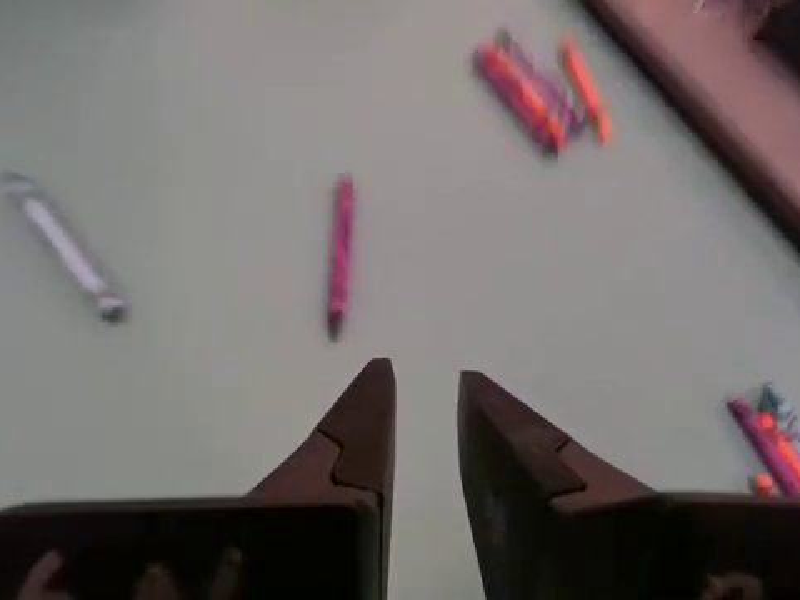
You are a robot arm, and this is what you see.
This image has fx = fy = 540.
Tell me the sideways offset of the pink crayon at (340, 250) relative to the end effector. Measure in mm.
29 to the left

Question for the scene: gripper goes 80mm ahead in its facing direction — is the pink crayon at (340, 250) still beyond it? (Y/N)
Y

